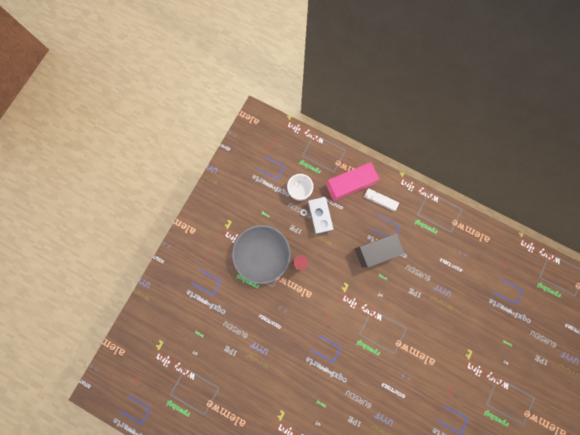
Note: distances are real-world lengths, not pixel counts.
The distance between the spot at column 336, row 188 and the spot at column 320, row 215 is 7.2 centimeters.
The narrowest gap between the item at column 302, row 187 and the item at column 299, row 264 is 12.2 centimeters.
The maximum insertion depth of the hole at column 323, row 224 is 1.2 centimeters.
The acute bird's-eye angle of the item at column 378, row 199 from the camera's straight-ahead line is 64 deg.
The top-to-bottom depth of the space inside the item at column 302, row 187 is 3.5 centimeters.
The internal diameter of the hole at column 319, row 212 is 1.9 centimeters.
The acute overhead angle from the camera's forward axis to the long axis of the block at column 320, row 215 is 12 deg.
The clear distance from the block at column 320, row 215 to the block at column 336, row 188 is 1.9 centimeters.
